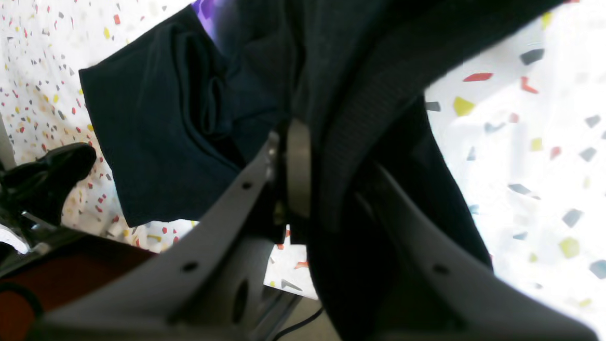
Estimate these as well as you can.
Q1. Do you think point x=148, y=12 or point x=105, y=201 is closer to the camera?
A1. Point x=148, y=12

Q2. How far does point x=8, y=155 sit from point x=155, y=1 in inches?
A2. 20.4 inches

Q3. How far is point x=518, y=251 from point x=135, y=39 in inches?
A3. 14.2 inches

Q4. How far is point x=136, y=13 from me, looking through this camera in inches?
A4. 10.8 inches

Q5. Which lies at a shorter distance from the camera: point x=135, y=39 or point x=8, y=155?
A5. Point x=135, y=39

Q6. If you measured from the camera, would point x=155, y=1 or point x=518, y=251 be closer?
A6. Point x=518, y=251

